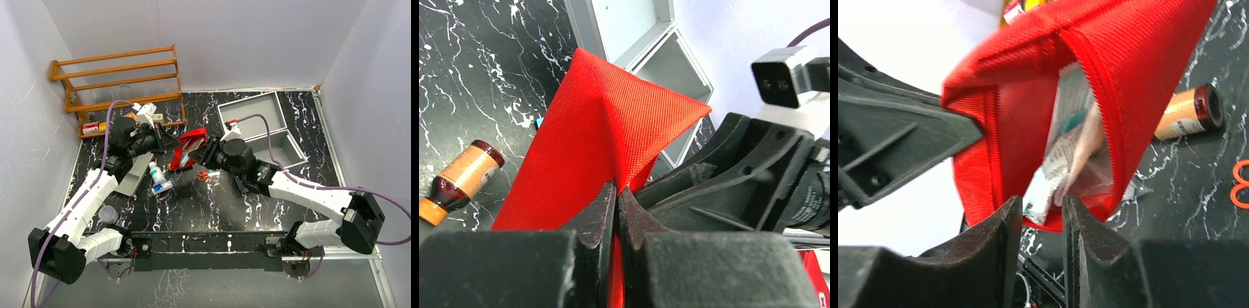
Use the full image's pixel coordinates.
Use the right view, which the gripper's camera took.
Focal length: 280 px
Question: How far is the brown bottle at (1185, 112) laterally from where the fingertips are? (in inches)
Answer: Right 5.3 inches

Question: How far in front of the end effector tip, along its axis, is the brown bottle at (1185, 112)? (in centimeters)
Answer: About 13.1 centimeters

